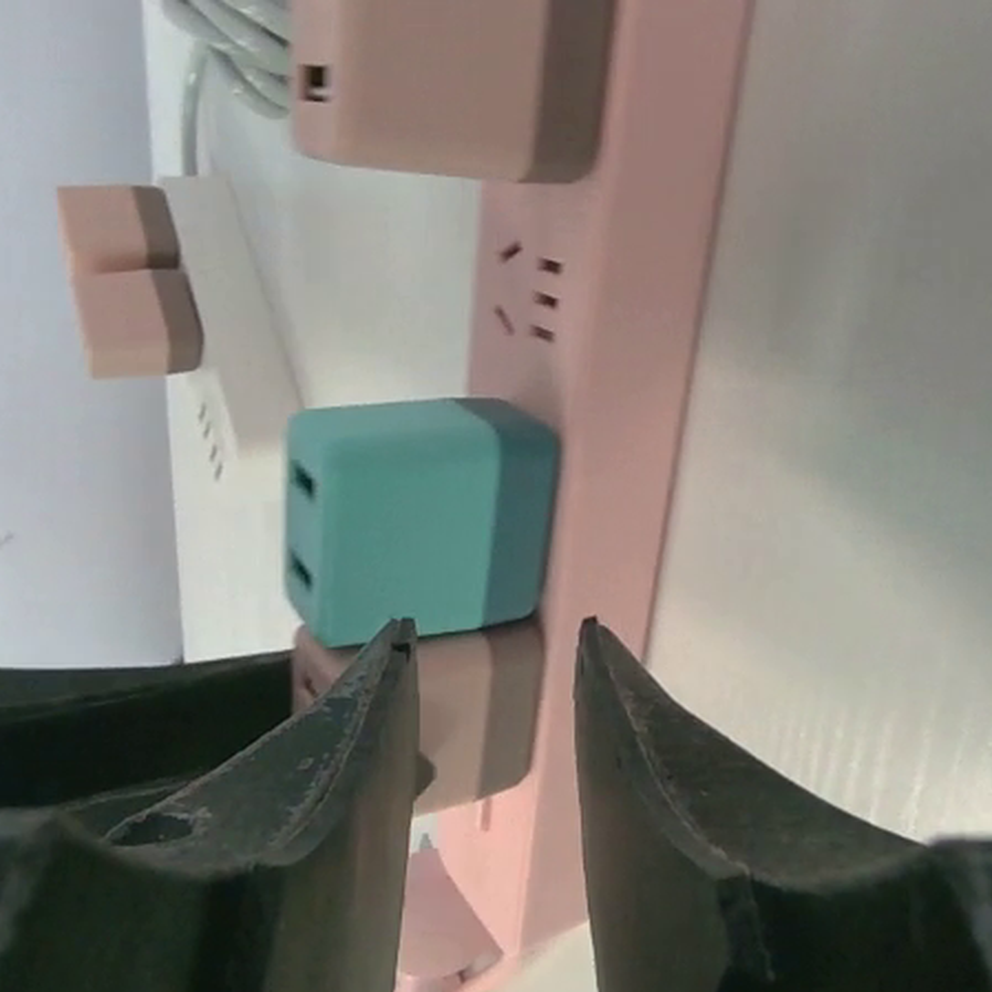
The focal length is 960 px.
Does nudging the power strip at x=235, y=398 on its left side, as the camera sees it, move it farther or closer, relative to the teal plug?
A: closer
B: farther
A
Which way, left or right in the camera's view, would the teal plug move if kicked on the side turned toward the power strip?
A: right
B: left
A
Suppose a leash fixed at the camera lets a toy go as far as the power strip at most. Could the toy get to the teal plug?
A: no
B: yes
B
